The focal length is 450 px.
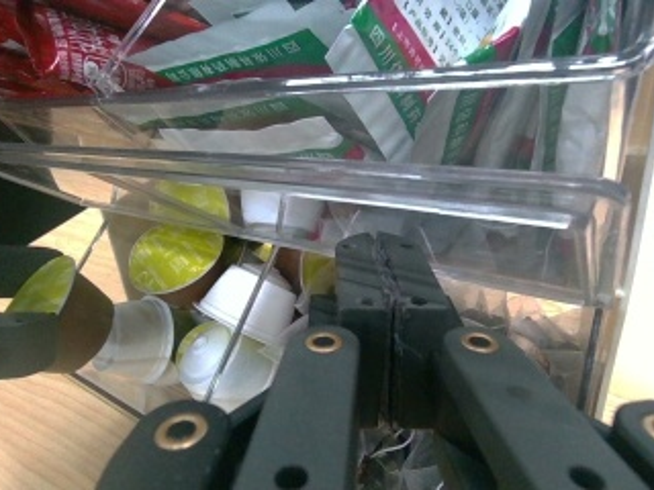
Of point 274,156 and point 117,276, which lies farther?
point 117,276

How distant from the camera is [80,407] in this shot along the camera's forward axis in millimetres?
309

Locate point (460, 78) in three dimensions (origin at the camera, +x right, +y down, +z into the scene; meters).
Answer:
(0.021, -0.026, 0.067)

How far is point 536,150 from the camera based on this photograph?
4.24 inches

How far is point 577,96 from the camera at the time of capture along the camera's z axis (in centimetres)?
8.8

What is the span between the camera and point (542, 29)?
90 millimetres

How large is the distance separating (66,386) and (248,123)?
0.31 metres

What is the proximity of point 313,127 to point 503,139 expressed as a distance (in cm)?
5.0

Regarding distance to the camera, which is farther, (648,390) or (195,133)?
(648,390)

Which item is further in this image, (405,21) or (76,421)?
(76,421)

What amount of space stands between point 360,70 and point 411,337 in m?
0.06

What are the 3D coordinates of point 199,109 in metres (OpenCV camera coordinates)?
(-0.032, -0.034, 0.110)

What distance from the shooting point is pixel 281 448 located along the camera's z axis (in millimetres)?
51

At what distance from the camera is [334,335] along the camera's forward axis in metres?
0.07

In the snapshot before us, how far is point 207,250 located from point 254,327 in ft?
0.17

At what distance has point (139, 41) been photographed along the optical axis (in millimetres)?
136

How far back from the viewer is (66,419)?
303mm

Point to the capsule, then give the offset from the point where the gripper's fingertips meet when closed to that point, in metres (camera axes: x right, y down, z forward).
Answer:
[41,284], offset (-0.134, 0.011, 0.081)
